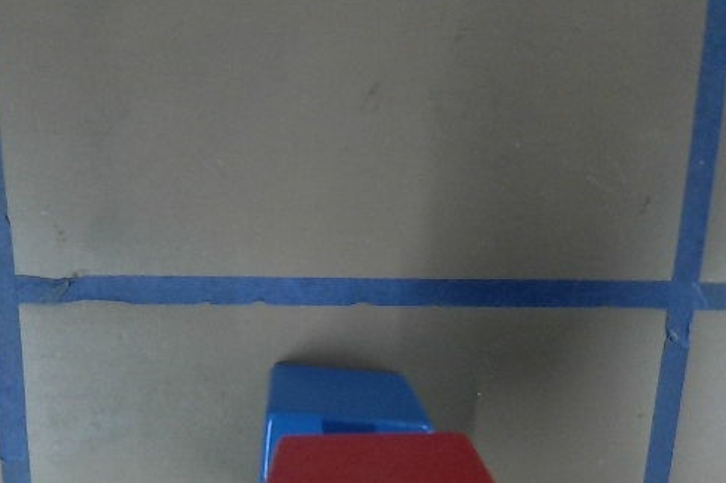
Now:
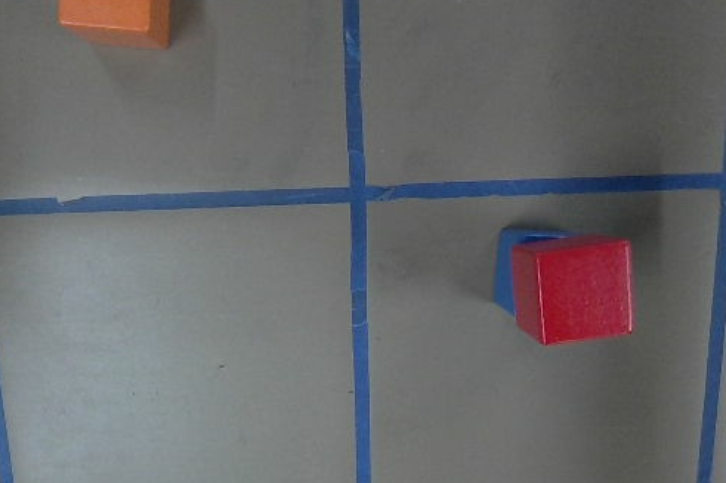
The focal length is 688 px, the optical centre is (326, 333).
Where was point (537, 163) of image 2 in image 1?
[340, 248]
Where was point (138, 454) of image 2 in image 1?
out of view
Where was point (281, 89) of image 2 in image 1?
out of view
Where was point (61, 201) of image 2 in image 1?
out of view
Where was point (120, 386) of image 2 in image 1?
out of view
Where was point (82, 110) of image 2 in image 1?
out of view
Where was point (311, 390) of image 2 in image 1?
out of view
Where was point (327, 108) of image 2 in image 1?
out of view
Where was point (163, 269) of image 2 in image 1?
out of view
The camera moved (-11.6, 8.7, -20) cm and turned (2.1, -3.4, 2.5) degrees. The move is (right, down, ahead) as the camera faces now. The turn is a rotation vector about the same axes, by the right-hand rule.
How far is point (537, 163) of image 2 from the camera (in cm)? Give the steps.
Match in image 1: (340, 248)
Lens distortion: small
Corrected for the turn = (340, 248) rotated by (-2.1, 3.4, -2.5) degrees = (378, 272)
Shift in x = 378 - 537 = -159 px
Pixels from centre = 378 - 326 = 52 px
Depth = (focal length · move right - pixels from centre · move ahead) / shift = (688 · (-11.6) - 52 · (-20)) / (-159) = (-7980.8 - (-1040)) / (-159) = -6940.8 / (-159) = 43.7 cm
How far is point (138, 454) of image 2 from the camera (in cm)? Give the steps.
Match in image 1: out of view, so can't triangulate
Depth ≈ 47.0 cm
